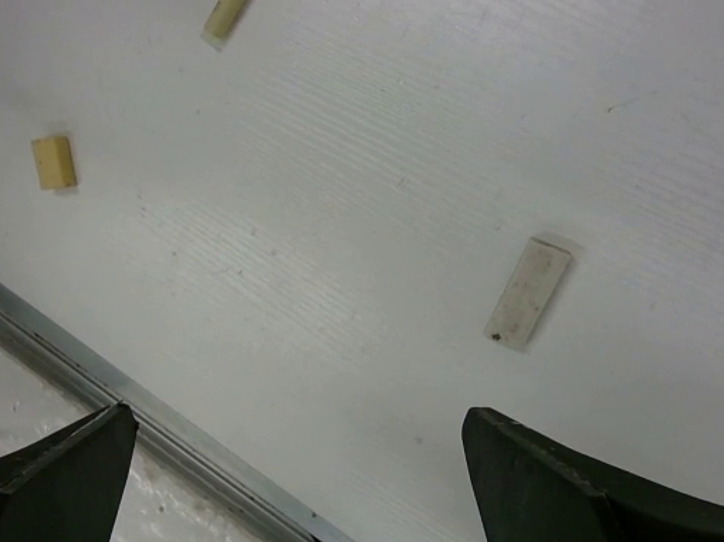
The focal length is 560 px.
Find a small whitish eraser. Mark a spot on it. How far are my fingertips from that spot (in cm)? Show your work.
Where the fingertips would meet: at (294, 416), depth: about 14.9 cm
Small whitish eraser: at (544, 263), depth: about 26.6 cm
Forward = object depth - fingertip depth = 26.6 - 14.9 = 11.7 cm
Right of the fingertips: about 11.9 cm
Down from the fingertips: about -5.7 cm
Total distance = sqrt(forward^2 + right^2 + down^2) = sqrt(11.7^2 + 11.9^2 + (-5.7)^2) = 17.6 cm
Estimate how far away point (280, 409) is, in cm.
36.4
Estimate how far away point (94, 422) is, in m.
0.128
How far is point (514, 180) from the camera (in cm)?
27.0
